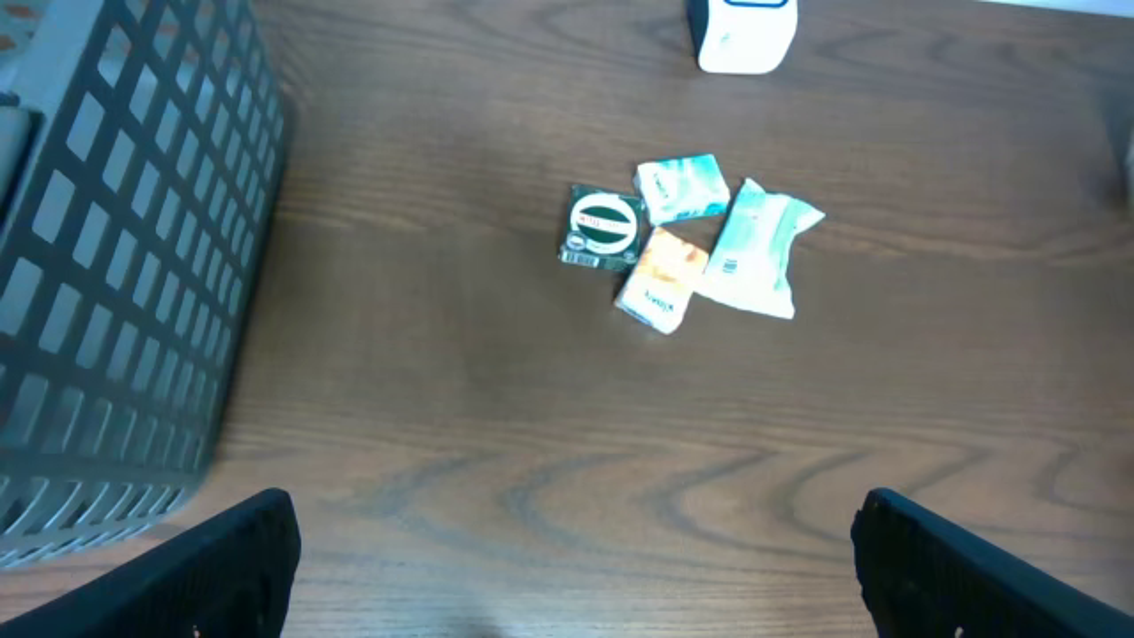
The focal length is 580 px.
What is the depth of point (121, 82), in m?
0.236
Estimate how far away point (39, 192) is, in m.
0.199
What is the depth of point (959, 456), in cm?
47.8
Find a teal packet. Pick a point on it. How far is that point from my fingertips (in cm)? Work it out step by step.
Where the fingertips would meet: at (566, 523), depth ≈ 9.5 cm
Teal packet: at (599, 247), depth ≈ 47.2 cm
Ahead = object depth − fingertip depth = 47.2 − 9.5 = 37.7 cm
Right of the fingertips ≈ 2.4 cm
Down from the fingertips ≈ -9.3 cm
Distance = √(ahead² + right² + down²) = √(37.7² + 2.4² + (-9.3)²) = 38.9 cm
